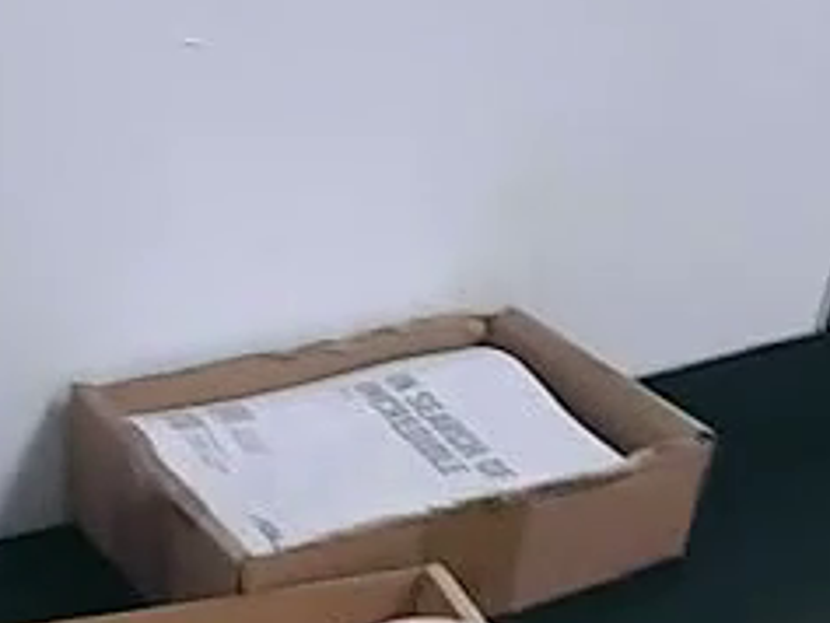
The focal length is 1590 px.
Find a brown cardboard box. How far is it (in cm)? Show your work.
Pixel: (527, 547)
Endpoints: (70, 506), (707, 439)
Size in the image = √((707 - 70)² + (506 - 439)²) = 641 px
Actual size ≈ 21.7 cm
Distance from the camera = focal length × actual size / size in the image = 1590 × 21.7 / 641 = 53.8 cm
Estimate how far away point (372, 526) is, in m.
0.477
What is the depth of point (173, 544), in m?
0.476
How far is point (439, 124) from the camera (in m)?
0.579
